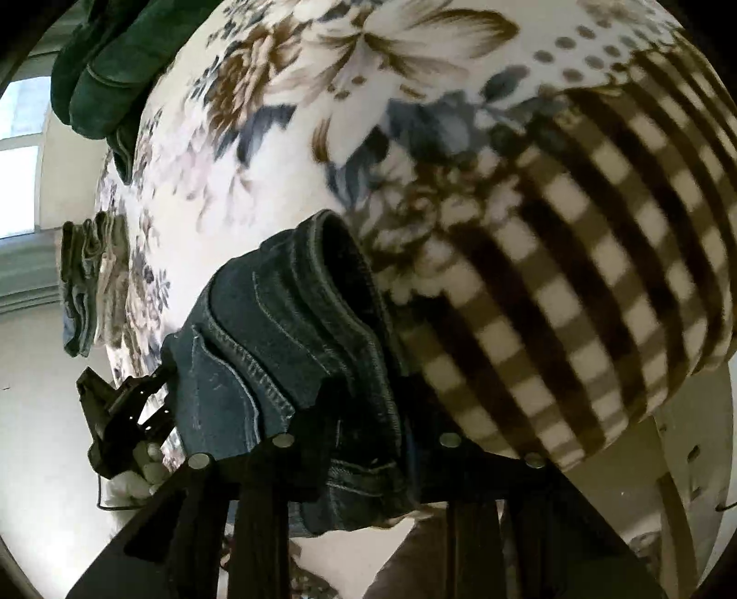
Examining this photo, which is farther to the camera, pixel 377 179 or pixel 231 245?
pixel 231 245

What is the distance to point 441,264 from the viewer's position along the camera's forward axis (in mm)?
126

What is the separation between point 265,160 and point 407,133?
0.380 feet

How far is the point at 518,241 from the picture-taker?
0.11 metres

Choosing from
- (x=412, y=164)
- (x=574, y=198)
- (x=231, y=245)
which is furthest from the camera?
(x=231, y=245)

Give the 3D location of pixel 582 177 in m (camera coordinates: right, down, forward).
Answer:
(0.093, -0.059, 0.085)

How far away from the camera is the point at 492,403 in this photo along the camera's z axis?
0.12 metres

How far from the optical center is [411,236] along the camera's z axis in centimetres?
13.2

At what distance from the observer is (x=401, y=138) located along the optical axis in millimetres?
127

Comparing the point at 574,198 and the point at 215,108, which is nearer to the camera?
the point at 574,198

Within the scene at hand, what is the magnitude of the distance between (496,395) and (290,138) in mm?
206

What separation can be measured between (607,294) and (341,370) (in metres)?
0.12

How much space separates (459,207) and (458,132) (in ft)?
0.13

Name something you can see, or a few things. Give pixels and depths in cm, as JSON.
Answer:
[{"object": "jeans", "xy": [285, 331], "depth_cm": 12.0}]

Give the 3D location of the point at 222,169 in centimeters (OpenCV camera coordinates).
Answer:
(-13.6, -13.4, 21.3)

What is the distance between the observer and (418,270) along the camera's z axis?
13.3 centimetres

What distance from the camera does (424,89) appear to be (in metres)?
0.11

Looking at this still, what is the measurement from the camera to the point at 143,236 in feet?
1.25
